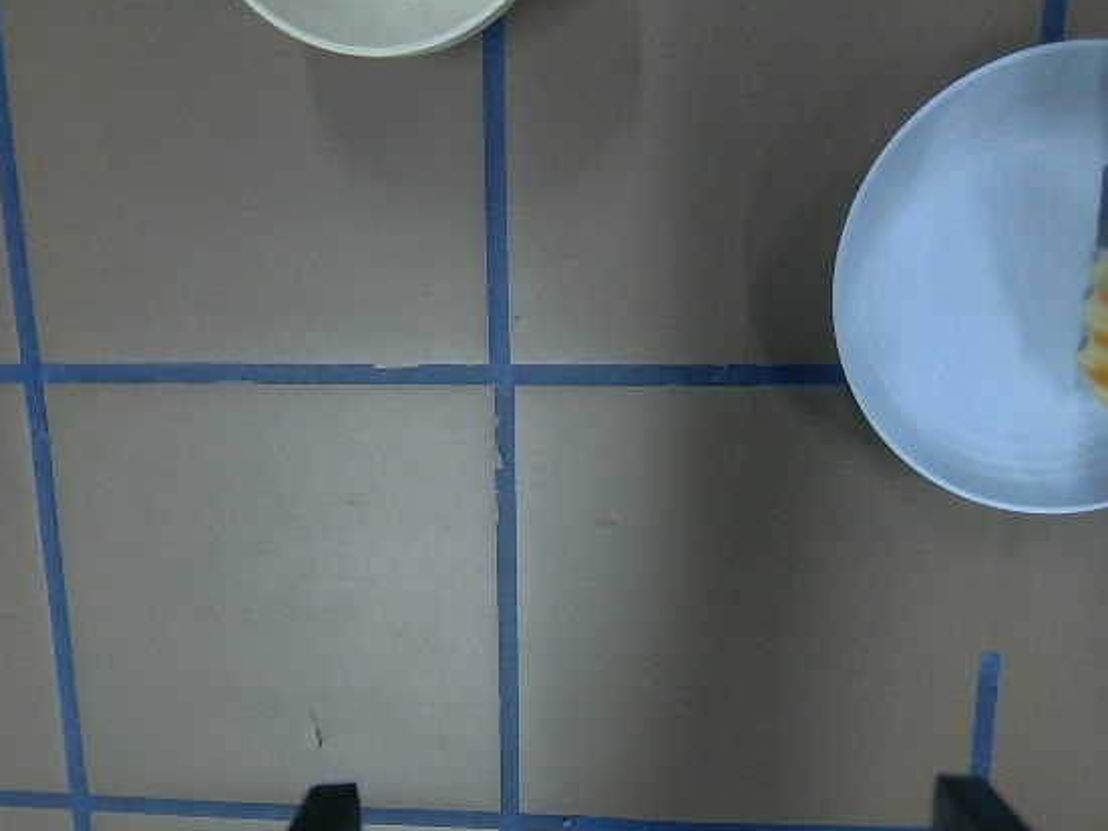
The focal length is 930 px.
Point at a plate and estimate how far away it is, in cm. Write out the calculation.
Pixel: (968, 240)
Edge pixels: (983, 68), (1036, 511)
Size in the image = sqrt((1036 - 983)**2 + (511 - 68)**2) = 446 px
True size ~ 19.4 cm
Depth = focal length * true size / size in the image = 930 * 19.4 / 446 = 40.5 cm
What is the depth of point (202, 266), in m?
0.454
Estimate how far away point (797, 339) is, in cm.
44.0
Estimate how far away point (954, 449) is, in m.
0.435
